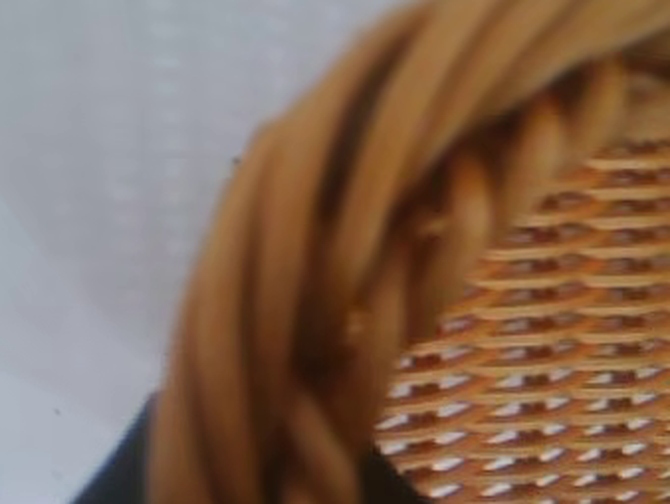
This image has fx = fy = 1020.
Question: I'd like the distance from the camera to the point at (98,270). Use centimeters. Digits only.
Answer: 23.1

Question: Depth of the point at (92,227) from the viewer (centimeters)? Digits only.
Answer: 22.8

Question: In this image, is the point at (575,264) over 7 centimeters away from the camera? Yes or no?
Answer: yes

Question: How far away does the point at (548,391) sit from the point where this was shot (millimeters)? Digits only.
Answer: 182

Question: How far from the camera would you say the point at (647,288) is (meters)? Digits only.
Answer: 0.181

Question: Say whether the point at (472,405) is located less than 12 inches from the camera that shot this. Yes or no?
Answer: yes

